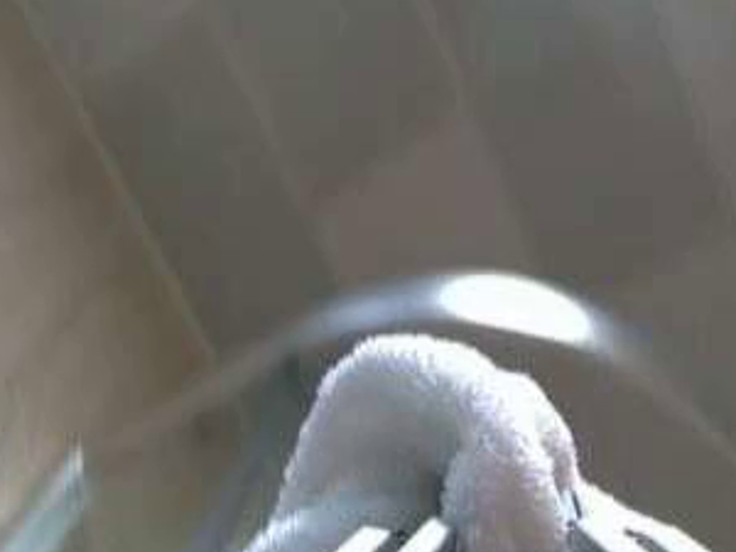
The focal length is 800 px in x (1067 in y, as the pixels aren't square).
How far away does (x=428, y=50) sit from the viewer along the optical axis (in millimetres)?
1143

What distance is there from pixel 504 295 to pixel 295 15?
0.548 meters

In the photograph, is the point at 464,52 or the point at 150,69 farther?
the point at 150,69

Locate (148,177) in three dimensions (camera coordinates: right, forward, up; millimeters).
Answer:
(-358, 1367, 124)

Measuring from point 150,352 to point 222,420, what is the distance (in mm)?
395

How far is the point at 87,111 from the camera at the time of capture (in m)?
1.354

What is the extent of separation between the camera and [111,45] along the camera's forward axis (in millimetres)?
1295

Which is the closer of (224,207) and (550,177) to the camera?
(550,177)

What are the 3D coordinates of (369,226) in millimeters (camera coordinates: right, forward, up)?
(6, 1274, 60)

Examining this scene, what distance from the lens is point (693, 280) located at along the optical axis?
3.765 feet

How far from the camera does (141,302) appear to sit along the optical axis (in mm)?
1376

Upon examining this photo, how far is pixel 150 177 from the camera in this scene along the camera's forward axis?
1.365 m

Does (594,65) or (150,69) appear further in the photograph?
(150,69)

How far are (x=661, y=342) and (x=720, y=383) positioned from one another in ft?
0.351

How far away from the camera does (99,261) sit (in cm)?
132.4

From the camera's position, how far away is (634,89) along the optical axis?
3.539 feet

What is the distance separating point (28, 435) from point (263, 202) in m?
0.423

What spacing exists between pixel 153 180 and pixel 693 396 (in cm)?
90.7

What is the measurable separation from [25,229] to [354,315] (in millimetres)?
579

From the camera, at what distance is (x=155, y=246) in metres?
1.415

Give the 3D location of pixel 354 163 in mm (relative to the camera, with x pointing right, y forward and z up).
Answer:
(-17, 1242, 133)
